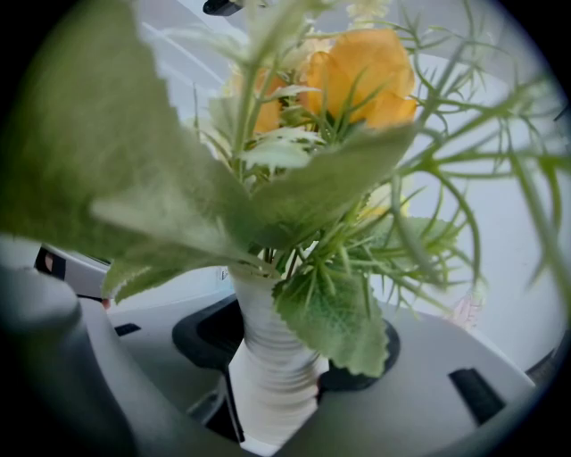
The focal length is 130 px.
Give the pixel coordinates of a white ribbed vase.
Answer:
(268, 348)

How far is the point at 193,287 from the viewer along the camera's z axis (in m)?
0.483
